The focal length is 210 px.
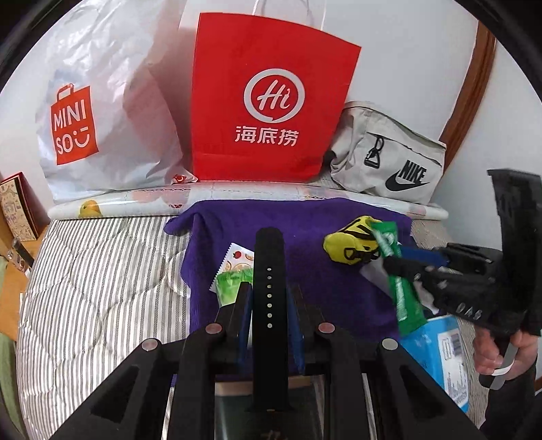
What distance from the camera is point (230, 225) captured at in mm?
265

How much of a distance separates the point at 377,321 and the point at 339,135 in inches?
12.72

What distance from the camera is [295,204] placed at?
0.290 meters

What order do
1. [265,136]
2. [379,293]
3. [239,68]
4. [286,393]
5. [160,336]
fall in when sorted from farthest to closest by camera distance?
[265,136] > [379,293] > [239,68] > [160,336] > [286,393]

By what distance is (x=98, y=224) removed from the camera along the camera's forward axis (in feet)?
0.769

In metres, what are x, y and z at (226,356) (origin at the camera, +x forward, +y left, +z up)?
(0.065, 0.017, -0.051)

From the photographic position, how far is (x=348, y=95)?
378 millimetres

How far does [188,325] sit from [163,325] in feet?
0.090

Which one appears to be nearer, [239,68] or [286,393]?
[286,393]

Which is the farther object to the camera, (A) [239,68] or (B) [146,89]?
(A) [239,68]

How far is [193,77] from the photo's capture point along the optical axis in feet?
0.704

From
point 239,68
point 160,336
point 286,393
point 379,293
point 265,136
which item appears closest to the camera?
point 286,393

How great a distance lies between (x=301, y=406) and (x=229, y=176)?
32.9 centimetres

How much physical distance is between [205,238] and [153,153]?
0.142 m

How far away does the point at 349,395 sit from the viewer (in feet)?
0.137

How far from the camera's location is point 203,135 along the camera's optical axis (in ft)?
0.929

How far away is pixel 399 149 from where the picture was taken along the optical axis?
338 mm

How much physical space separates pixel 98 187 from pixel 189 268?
187mm

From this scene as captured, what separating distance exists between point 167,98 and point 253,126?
14.1cm

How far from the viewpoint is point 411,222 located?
0.292m

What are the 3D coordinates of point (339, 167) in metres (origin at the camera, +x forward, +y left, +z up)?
(0.393, -0.136, 0.106)

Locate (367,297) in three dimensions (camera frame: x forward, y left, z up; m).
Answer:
(0.244, -0.130, -0.102)
